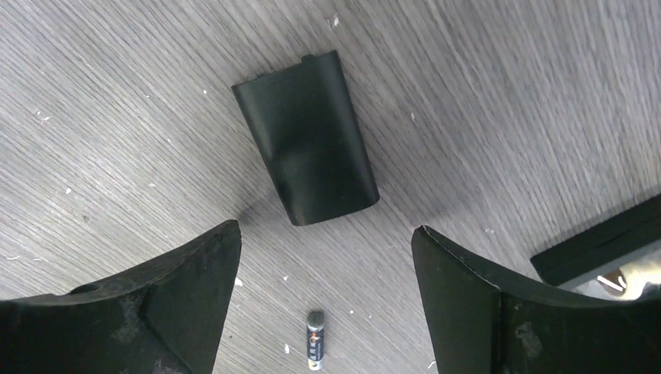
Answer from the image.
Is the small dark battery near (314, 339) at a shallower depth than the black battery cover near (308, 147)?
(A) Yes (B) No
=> B
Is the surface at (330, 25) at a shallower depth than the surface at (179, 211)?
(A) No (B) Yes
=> B
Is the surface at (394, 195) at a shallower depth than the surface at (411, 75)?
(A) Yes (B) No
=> B
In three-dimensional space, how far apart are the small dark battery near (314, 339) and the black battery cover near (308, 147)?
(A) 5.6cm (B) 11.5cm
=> B
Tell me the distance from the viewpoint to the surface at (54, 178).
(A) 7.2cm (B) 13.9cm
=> B
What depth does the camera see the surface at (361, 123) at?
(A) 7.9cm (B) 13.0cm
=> B
